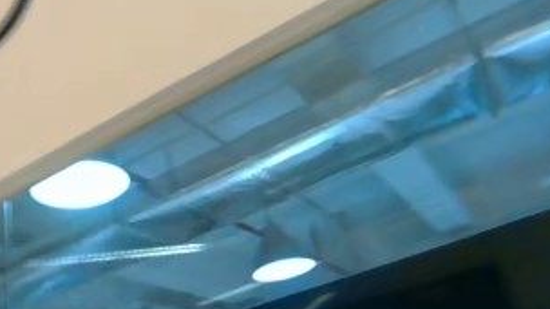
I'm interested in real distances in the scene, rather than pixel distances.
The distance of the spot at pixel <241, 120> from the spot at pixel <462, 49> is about 0.4 m.
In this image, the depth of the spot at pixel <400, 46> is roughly 1.1 m.
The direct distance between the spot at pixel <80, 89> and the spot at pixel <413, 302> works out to 0.8 m.
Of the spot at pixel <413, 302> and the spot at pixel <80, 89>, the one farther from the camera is the spot at pixel <80, 89>.
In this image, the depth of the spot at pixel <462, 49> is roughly 1.1 m.
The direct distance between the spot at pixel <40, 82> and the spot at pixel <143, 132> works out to 0.3 m.
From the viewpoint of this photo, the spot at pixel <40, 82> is 1.3 m away.
